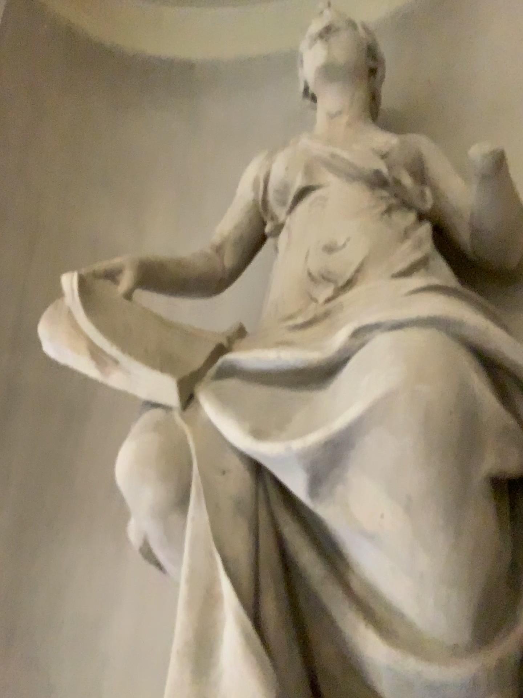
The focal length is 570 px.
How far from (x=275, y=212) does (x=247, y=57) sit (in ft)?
5.79

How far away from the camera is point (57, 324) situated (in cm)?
153

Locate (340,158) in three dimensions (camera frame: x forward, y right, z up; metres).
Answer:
(2.07, 0.28, 0.68)

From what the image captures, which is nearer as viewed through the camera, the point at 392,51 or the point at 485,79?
the point at 485,79

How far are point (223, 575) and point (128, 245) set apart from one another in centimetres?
212

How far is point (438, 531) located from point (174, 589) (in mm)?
731

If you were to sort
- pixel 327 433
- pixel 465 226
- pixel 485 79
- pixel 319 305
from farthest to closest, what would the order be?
1. pixel 485 79
2. pixel 465 226
3. pixel 319 305
4. pixel 327 433

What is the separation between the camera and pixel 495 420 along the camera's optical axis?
3.78 feet

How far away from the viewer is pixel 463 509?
1040 millimetres

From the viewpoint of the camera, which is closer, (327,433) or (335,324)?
(327,433)

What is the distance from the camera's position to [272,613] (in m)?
1.15

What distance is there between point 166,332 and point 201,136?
2017mm

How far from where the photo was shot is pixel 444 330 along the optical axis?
117 centimetres

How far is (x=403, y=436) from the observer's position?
1.02 meters

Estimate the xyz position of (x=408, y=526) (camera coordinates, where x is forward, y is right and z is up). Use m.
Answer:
(1.04, 0.27, -0.33)

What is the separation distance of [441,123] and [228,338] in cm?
179

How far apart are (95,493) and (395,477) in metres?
1.76

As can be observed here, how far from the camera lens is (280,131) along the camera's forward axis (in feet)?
10.6

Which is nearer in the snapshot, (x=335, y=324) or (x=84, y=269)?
(x=335, y=324)

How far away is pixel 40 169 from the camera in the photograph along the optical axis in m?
2.87

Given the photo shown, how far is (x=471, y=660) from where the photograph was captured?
107 cm

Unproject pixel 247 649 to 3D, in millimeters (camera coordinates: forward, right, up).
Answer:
(1072, -28, -564)

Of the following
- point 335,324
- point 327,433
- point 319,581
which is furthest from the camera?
point 335,324
